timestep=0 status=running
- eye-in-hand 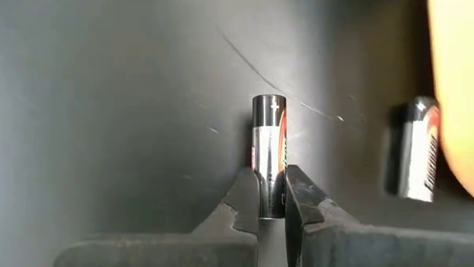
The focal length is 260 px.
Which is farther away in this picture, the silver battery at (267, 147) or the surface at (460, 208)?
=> The surface at (460, 208).
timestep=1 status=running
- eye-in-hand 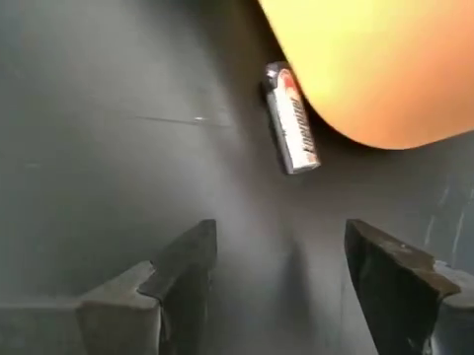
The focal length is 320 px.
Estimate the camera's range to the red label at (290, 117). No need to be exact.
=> 14 centimetres.
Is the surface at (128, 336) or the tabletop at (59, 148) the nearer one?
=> The surface at (128, 336).
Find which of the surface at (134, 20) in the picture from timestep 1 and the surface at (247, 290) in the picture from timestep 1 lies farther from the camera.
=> The surface at (134, 20) in the picture from timestep 1.
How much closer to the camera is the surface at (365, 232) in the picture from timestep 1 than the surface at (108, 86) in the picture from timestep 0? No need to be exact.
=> 4 centimetres.
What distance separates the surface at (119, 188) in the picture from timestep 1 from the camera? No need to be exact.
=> 14 centimetres.
